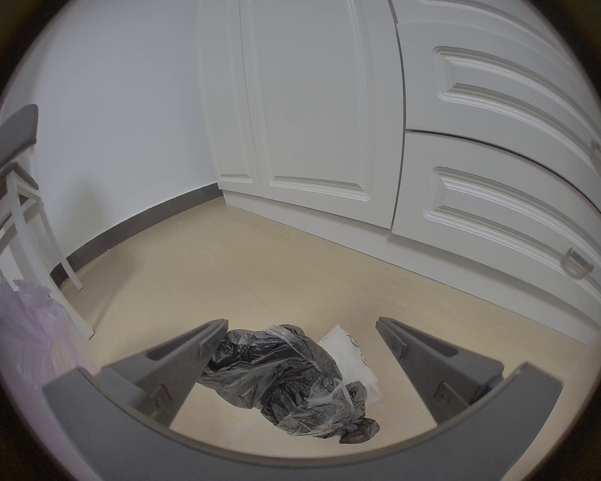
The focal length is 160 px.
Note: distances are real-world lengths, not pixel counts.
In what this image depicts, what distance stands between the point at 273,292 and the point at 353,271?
0.17 m

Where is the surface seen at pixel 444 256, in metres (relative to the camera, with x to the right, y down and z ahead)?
(0.260, 0.028, 0.230)

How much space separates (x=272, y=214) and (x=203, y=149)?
2.171ft

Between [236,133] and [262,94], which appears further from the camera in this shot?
[236,133]

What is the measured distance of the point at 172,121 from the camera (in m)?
0.58

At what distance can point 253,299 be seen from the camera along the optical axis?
0.28 m

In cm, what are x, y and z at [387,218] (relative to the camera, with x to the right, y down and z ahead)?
(16.0, -4.2, 27.2)

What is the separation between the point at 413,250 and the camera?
0.27 metres

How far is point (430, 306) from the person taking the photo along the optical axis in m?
0.22

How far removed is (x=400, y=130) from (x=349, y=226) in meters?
0.21

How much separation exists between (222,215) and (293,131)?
1.578 ft

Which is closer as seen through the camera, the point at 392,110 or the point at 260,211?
the point at 392,110

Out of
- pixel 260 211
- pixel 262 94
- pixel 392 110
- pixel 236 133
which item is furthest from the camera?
pixel 260 211

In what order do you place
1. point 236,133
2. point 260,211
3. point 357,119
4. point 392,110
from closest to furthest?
point 392,110
point 357,119
point 236,133
point 260,211

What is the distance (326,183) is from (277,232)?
222 mm

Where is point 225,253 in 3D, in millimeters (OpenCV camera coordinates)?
(-201, 31, 414)

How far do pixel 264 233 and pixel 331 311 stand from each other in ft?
1.05

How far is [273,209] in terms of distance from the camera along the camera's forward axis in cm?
52.4

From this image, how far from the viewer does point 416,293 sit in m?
0.25

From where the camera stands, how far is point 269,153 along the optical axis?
1.318 feet

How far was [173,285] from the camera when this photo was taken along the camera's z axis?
31.7 cm

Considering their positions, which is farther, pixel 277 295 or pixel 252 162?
pixel 252 162

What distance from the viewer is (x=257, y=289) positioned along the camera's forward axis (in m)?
0.30
